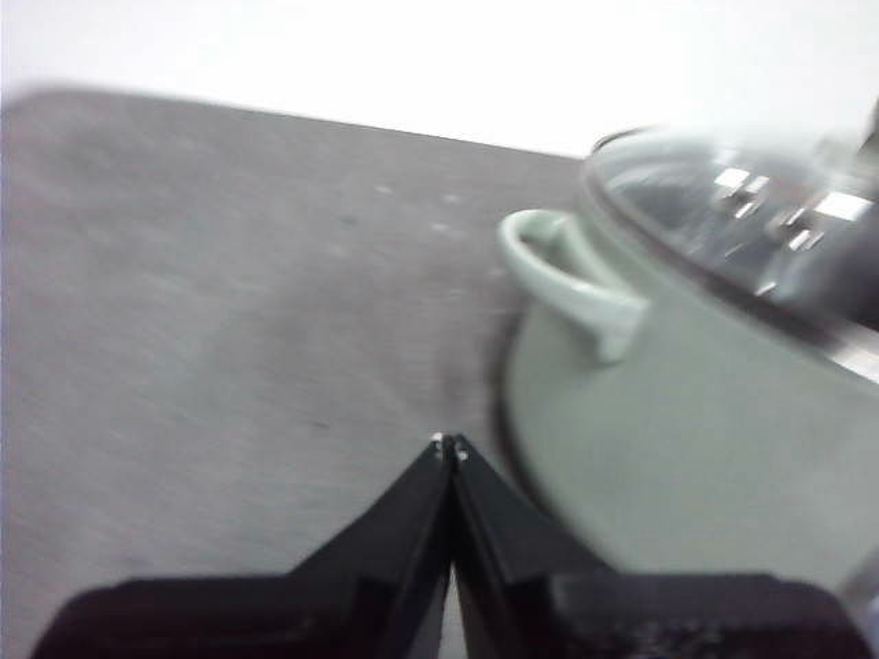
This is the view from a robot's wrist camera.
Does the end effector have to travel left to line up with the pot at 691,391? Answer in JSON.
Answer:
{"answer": false}
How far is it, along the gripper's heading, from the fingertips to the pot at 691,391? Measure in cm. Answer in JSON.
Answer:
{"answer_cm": 6.8}
